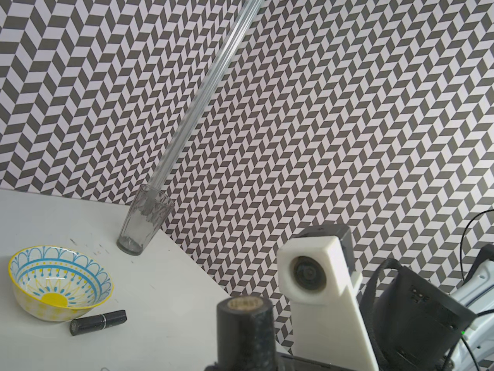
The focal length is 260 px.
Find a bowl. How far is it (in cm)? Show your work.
Position in the image: (61, 283)
Edge pixels: (52, 245), (71, 319)
Apparent size = sqrt((71 - 52)^2 + (319 - 245)^2) = 76 px
Physical size: about 11.0 cm
Depth = focal length * physical size / apparent size = 260 * 11.0 / 76 = 37.6 cm
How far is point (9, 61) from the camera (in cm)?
42.6
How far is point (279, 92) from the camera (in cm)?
73.3
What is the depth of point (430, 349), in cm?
19.4
